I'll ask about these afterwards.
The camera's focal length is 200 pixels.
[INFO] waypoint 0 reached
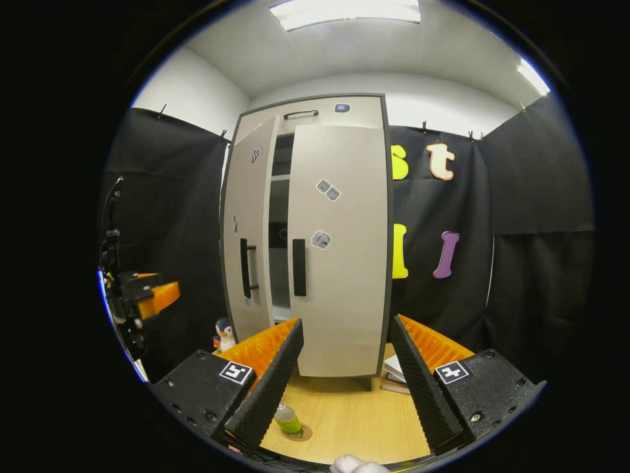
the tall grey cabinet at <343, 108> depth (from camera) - 447 mm
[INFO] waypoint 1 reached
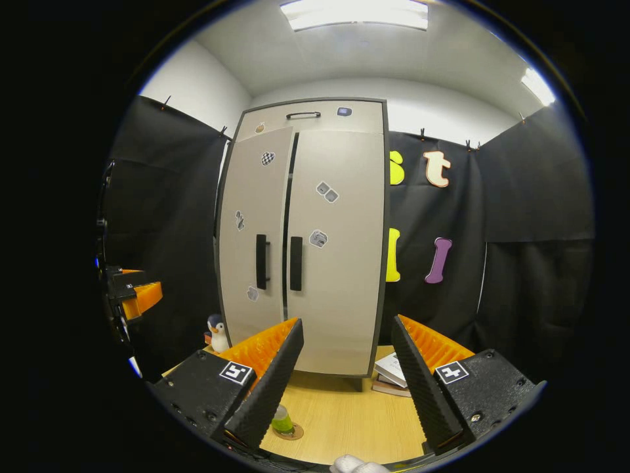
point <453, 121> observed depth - 905 mm
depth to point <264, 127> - 523 mm
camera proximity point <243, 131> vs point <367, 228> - point <367, 228>
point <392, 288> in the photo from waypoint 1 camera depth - 968 mm
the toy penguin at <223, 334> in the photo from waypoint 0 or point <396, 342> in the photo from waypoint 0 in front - point <396, 342> in the photo from waypoint 0
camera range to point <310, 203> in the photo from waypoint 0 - 434 mm
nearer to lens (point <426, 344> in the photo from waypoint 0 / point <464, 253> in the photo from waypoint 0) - point <426, 344> in the photo from waypoint 0
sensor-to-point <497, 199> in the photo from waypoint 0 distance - 755 mm
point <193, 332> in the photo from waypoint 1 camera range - 867 mm
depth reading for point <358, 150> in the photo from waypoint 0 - 437 mm
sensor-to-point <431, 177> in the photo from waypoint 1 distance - 944 mm
